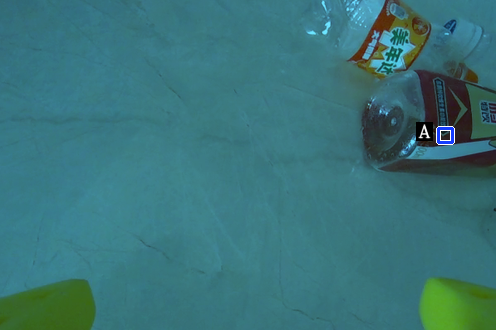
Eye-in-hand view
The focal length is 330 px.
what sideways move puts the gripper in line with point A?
11.8 centimetres right or so.
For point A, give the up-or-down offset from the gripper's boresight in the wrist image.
0.6 centimetres up relative to the gripper axis.
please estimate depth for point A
Roughly 19.9 centimetres.
